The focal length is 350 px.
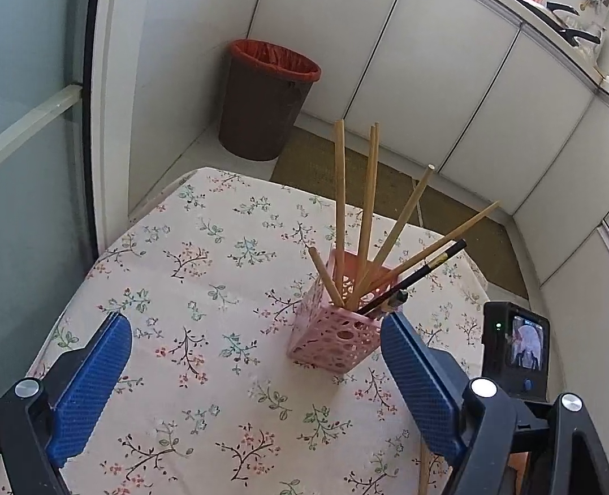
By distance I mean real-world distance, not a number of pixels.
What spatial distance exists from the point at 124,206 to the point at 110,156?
3.97 inches

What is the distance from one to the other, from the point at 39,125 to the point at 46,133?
1.6 centimetres

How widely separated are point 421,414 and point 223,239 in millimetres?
358

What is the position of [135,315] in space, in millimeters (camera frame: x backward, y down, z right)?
(-307, 68, -162)

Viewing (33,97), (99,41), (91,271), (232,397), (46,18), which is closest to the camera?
(46,18)

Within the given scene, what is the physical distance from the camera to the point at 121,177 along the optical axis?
344mm

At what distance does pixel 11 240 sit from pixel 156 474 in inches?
8.63

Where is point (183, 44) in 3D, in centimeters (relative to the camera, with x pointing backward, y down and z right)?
(-58.6, -40.7, -23.3)

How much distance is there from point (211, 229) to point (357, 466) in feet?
1.04

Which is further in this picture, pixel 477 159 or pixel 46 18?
pixel 477 159

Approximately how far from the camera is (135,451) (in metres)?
0.23

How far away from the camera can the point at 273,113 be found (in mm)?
890

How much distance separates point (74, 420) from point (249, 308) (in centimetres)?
30.2

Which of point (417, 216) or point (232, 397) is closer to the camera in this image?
point (232, 397)

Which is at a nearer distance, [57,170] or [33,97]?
[33,97]

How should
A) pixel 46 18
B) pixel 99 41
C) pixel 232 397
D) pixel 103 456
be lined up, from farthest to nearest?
pixel 232 397 > pixel 103 456 > pixel 99 41 > pixel 46 18

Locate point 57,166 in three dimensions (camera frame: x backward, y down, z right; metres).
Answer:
(-0.228, -0.065, -0.200)

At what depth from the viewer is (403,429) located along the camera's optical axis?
0.33m

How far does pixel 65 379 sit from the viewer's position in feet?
0.23

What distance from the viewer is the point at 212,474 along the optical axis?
0.24m

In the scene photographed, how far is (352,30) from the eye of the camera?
3.020 feet

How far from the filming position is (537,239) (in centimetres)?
108.2

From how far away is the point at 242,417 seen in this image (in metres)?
0.28
